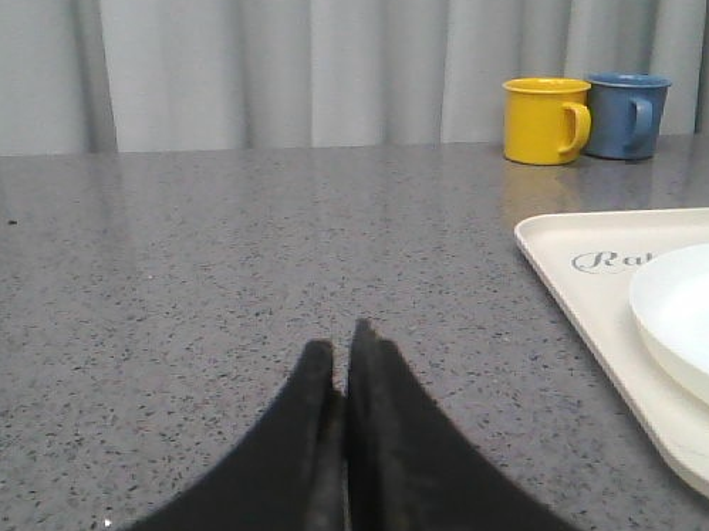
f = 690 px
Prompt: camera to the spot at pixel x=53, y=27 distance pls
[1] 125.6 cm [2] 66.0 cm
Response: 2

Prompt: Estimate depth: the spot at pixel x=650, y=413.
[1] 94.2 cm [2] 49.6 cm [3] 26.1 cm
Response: 3

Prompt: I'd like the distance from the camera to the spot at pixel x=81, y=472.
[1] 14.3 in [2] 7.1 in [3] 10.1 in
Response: 3

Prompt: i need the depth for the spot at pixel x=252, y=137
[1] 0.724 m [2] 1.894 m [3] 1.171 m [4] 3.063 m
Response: 1

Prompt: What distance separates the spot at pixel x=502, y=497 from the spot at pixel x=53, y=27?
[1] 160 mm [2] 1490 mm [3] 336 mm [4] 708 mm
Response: 4

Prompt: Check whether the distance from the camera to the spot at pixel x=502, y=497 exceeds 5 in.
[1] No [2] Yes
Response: 1

